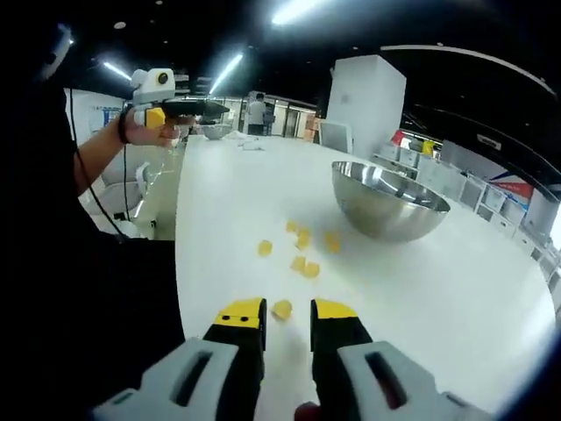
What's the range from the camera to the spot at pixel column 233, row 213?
I'd estimate 0.27 m.
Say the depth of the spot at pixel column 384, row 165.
It's about 2.57 m away.
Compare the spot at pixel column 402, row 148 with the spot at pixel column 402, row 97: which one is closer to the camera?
The spot at pixel column 402, row 148 is the nearer one.
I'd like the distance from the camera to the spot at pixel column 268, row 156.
Roughly 0.74 m.
